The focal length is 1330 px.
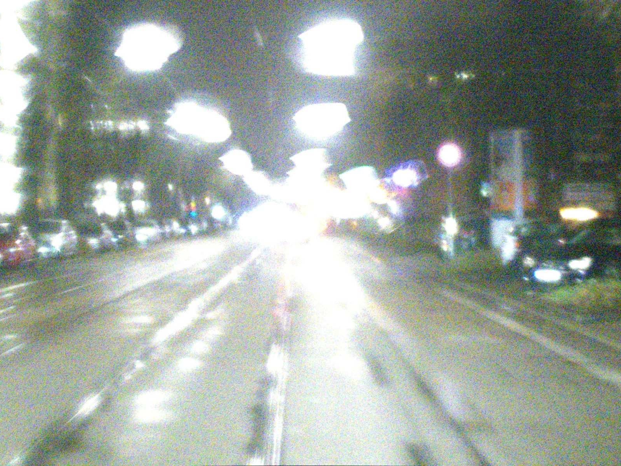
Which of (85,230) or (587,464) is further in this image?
(85,230)

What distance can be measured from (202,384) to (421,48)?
25571 millimetres

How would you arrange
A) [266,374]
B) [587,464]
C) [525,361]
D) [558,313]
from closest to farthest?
[587,464], [266,374], [525,361], [558,313]

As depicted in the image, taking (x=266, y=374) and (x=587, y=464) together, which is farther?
(x=266, y=374)

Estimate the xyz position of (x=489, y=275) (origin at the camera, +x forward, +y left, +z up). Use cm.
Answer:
(3675, -494, -117)

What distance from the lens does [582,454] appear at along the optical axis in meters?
8.75

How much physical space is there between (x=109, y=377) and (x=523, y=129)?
2554 cm

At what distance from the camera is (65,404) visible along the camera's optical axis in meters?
10.6

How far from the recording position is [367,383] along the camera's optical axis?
12.0 meters

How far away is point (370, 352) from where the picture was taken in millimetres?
14972

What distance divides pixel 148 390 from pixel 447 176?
2571cm

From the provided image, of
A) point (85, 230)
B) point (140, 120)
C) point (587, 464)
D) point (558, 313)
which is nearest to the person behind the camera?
point (587, 464)

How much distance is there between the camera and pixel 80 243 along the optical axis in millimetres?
50584

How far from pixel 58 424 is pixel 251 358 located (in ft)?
14.3

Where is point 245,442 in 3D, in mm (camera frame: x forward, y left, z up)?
(8966, 440, -1404)

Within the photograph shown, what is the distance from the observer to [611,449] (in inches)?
357

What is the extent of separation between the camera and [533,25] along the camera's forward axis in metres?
36.0

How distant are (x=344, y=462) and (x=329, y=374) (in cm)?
468

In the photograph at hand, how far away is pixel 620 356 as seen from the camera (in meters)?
15.1

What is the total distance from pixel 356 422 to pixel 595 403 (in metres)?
2.40

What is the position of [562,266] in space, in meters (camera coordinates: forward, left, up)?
(24.46, -4.63, -0.60)

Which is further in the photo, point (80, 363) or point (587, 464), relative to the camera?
point (80, 363)

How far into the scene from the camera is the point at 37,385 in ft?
38.9
